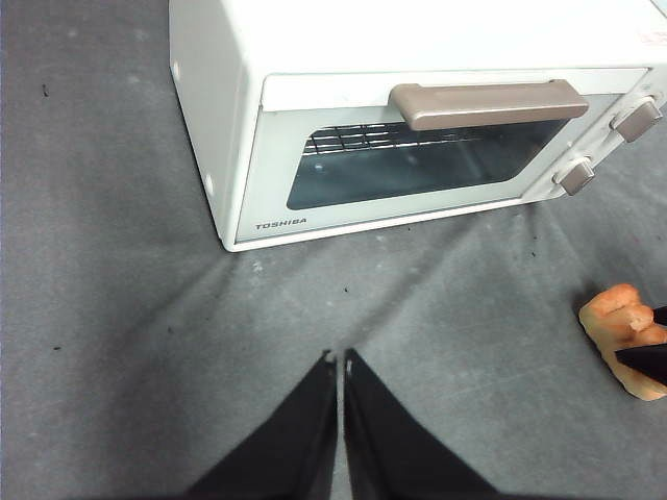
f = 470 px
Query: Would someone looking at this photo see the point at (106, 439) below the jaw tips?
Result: Yes.
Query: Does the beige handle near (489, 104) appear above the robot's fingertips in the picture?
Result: Yes.
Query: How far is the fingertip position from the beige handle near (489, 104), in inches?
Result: 7.9 inches away.
